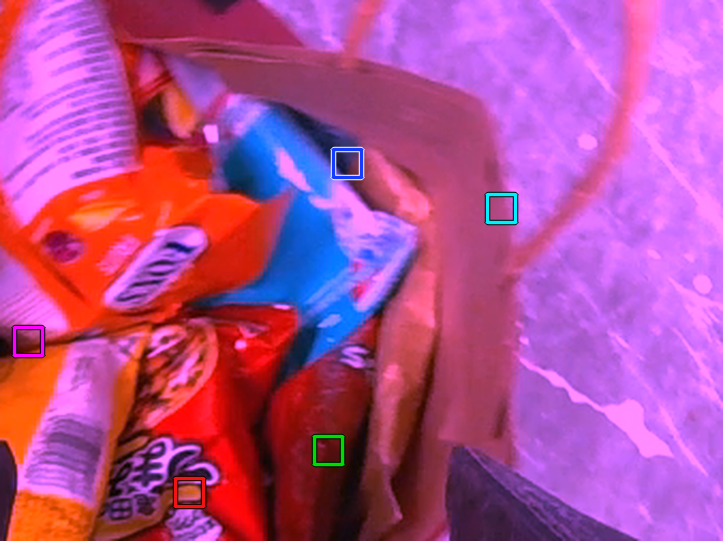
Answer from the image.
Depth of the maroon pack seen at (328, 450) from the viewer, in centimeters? 23.9 centimetres.
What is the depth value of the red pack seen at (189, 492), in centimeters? 23.5 centimetres.
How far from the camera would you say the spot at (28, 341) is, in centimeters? 24.2 centimetres.
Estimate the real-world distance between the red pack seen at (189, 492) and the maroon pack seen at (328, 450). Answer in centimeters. 4.2 centimetres.
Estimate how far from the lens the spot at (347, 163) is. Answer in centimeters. 27.8 centimetres.
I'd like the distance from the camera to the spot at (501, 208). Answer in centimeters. 23.5 centimetres.
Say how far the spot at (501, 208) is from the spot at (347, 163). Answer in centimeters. 6.2 centimetres.
